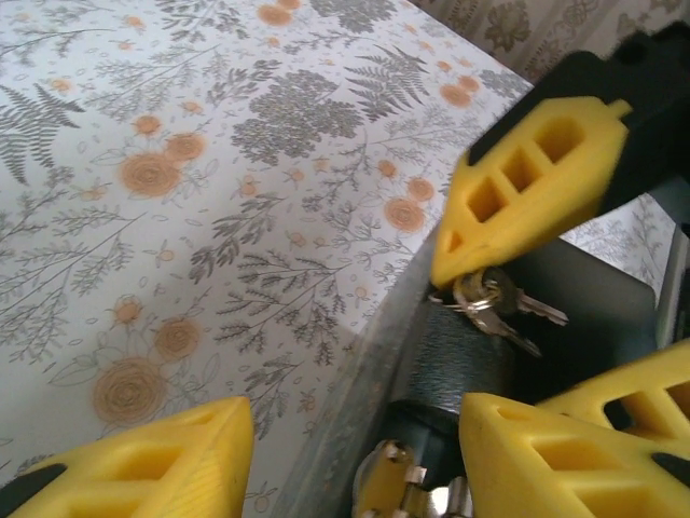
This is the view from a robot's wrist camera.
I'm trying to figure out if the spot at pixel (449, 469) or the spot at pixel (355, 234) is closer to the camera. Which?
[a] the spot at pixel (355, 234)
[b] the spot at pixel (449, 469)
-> b
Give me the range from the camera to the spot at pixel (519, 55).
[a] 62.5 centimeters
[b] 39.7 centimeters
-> a
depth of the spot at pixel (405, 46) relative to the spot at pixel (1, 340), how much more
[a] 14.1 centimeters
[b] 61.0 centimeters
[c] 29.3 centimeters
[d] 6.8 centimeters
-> c
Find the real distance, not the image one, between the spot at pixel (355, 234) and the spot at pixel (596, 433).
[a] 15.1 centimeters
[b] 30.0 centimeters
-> b
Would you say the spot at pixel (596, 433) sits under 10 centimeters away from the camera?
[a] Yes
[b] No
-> a
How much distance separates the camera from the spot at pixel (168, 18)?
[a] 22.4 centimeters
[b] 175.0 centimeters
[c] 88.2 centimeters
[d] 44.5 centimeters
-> d
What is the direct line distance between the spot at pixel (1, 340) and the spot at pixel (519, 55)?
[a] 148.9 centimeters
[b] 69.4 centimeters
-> b
